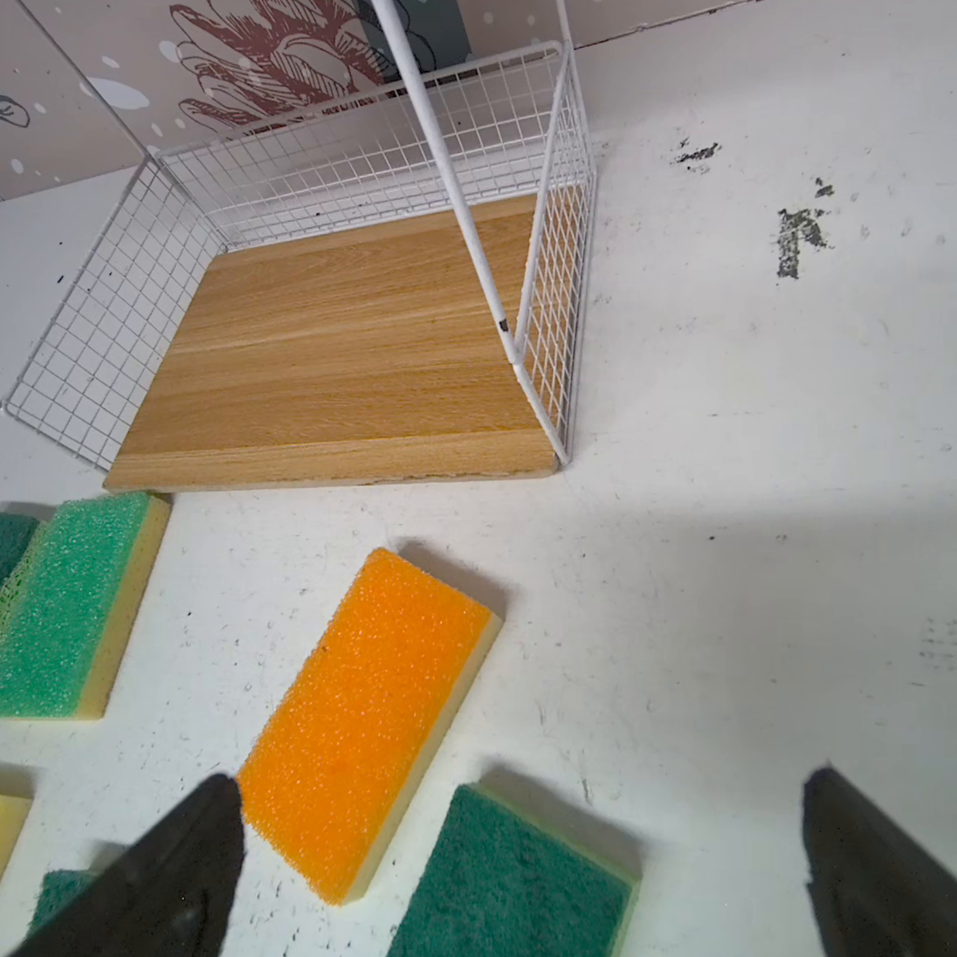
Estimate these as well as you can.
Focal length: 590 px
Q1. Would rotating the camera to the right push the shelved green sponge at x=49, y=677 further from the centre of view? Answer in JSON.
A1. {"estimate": "yes"}

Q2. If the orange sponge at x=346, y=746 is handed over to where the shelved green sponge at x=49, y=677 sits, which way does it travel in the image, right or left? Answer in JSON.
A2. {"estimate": "left"}

